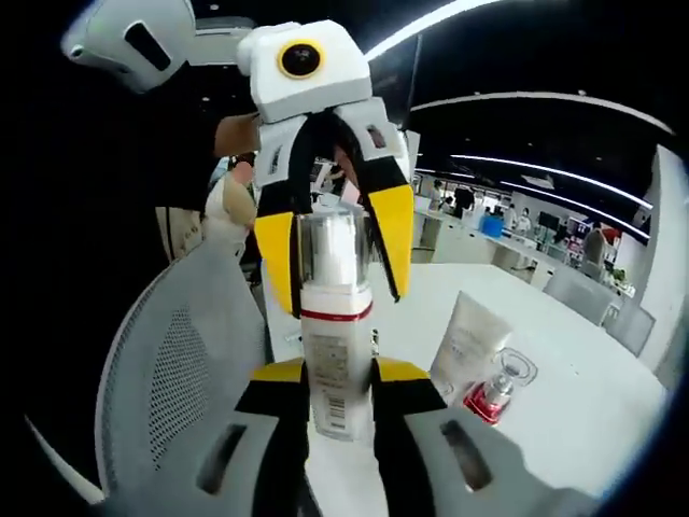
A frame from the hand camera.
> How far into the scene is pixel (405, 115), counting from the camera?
about 49.8 cm
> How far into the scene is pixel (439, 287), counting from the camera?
about 66.1 cm
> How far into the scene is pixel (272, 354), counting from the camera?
about 31.4 cm
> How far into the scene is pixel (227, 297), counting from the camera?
about 28.3 cm
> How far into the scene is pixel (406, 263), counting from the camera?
about 10.1 cm
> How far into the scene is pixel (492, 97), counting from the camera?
about 193.8 cm
